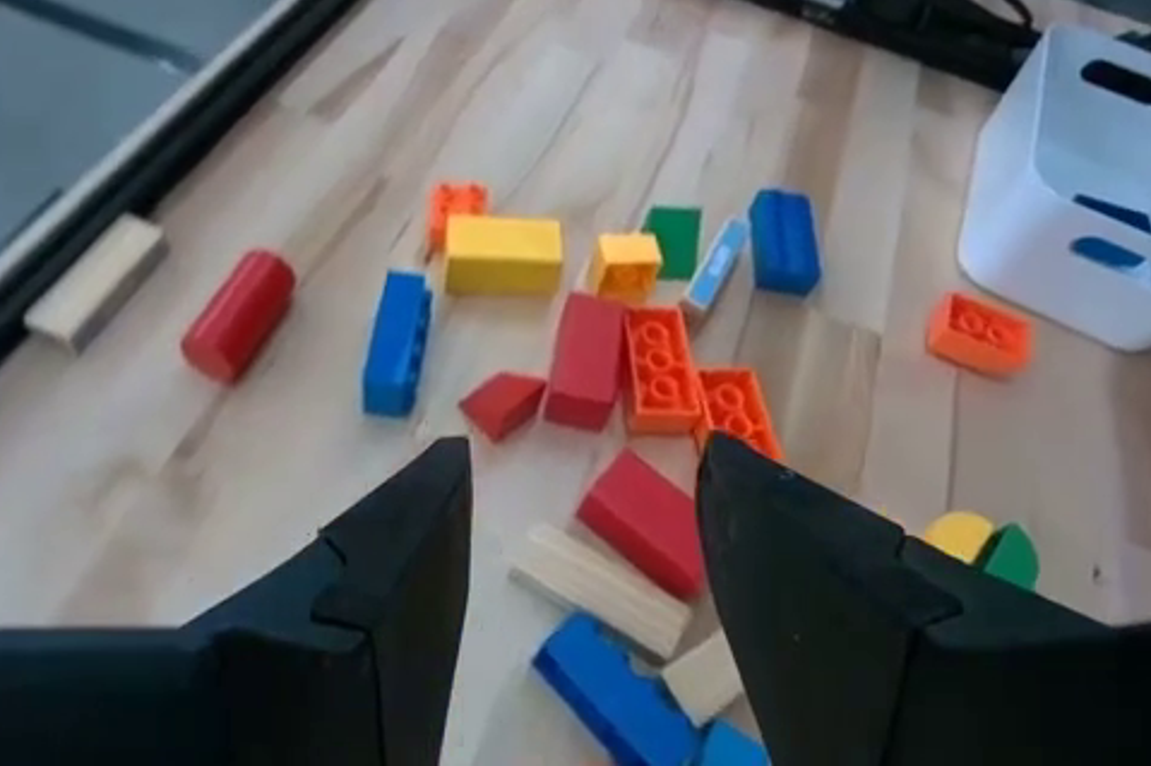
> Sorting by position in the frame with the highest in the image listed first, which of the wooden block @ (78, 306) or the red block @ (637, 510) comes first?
the wooden block
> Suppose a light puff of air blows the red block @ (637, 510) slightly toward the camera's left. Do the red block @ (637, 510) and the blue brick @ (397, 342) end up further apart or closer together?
closer together
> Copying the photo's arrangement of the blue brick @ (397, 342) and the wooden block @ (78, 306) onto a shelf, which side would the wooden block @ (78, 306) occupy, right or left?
left
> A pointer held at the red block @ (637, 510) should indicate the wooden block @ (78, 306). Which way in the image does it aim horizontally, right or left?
left
